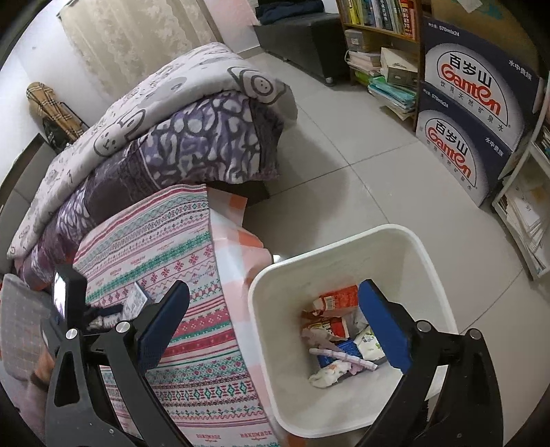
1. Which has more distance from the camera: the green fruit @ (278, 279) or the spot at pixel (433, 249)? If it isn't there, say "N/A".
N/A
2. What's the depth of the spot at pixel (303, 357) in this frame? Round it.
~14 inches
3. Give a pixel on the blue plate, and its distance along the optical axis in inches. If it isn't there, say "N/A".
N/A
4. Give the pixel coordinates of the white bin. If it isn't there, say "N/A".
(343, 266)
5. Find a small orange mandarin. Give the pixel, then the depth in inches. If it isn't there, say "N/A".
N/A
